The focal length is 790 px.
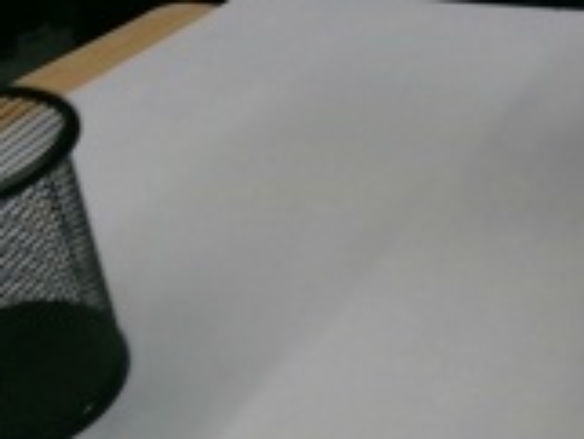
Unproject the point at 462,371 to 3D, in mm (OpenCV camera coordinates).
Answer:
(60, 54, 276)

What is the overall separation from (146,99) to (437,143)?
19.1 cm

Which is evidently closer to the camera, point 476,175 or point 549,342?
point 549,342

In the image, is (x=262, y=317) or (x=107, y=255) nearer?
(x=262, y=317)

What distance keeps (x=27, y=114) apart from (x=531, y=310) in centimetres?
19.8

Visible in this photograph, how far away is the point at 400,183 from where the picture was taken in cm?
39.4

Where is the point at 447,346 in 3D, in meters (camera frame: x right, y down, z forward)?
(0.057, 0.047, 0.289)

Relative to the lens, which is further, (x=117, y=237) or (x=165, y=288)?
(x=117, y=237)

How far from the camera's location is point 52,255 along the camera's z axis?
235 millimetres

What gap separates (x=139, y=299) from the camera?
1.072 ft

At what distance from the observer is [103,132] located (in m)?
0.469

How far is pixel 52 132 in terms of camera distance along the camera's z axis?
26.0 centimetres

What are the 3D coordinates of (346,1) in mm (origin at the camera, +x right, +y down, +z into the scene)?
(42, -170, 641)

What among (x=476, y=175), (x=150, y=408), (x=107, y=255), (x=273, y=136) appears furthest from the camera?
(x=273, y=136)

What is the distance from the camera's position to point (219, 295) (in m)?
0.325

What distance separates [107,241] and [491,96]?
0.243 meters

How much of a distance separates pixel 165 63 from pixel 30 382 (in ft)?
1.149

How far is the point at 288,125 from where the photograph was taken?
46.0cm

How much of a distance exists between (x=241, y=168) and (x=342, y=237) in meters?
0.087

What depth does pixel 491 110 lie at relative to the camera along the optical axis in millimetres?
455

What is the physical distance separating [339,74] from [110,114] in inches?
5.79

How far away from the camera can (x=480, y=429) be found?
25.2 centimetres

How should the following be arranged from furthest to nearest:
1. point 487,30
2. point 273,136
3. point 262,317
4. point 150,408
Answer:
point 487,30 → point 273,136 → point 262,317 → point 150,408
